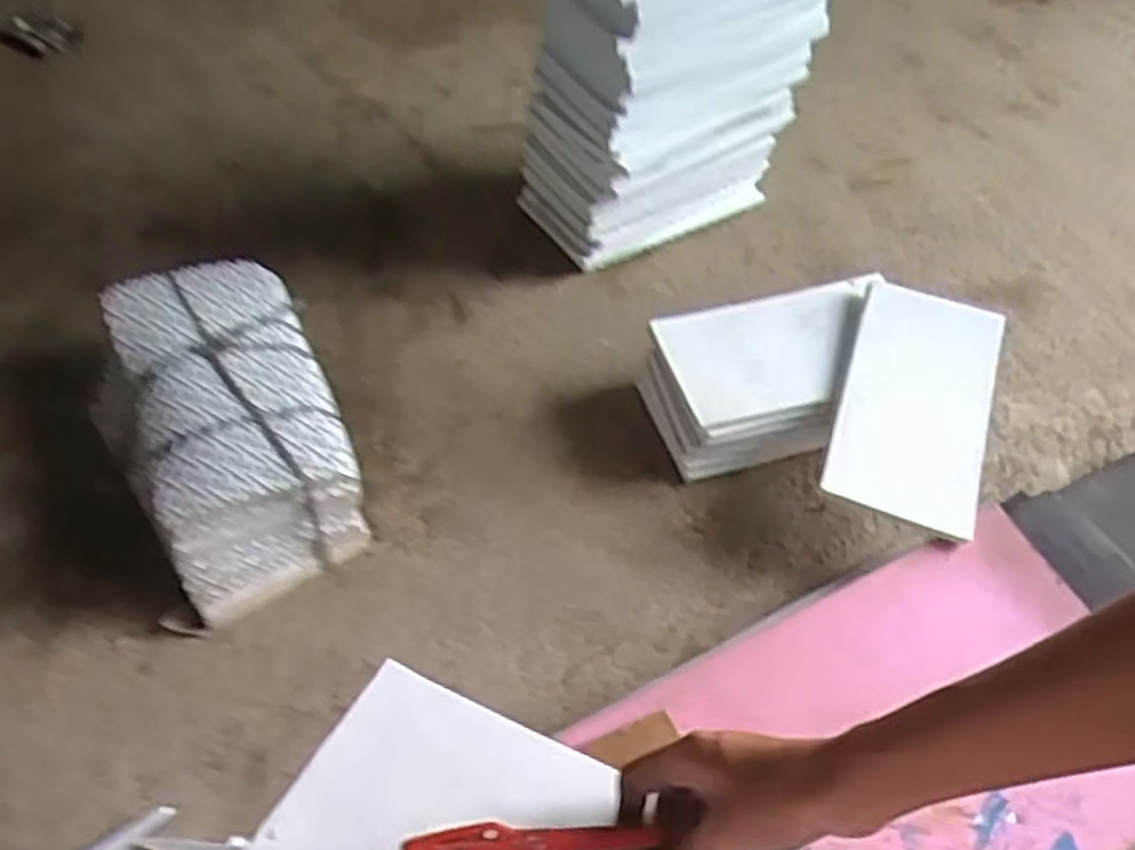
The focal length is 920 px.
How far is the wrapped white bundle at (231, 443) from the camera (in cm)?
85.7
